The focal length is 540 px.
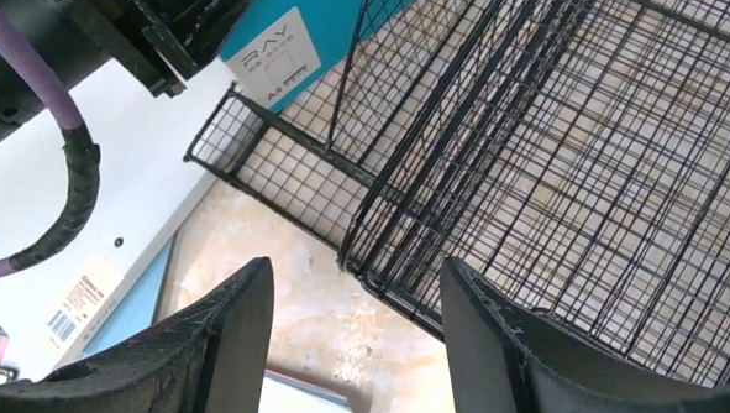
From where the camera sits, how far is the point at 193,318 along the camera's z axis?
0.099 metres

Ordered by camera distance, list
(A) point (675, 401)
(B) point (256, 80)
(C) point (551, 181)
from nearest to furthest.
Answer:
(A) point (675, 401) → (B) point (256, 80) → (C) point (551, 181)

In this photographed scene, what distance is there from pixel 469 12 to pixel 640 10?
0.135 m

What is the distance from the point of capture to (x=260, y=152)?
1.521ft

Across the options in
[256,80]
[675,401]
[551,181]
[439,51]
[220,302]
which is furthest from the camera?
[439,51]

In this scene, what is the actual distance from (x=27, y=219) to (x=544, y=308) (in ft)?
1.494

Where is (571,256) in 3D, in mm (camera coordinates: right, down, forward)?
(154, 37, 396)

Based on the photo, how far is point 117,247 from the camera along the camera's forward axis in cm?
43.0

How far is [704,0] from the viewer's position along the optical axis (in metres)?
0.413

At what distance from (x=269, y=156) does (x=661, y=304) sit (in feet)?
1.068

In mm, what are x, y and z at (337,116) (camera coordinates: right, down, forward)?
(-23, -76, 454)

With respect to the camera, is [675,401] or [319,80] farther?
[319,80]

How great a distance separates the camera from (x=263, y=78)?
0.372 meters

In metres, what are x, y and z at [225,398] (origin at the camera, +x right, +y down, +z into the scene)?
(-0.025, 0.034, 0.097)

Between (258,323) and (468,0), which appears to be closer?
(258,323)

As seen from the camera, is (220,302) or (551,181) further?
(551,181)

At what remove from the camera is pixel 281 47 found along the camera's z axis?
1.188 ft

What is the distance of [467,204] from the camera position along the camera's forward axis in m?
0.410

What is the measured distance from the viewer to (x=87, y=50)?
0.239 m

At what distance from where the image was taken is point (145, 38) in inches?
9.88

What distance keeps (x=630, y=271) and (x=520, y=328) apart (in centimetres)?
33.3

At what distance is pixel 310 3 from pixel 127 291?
10.55 inches

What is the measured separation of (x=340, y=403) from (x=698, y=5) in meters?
0.413
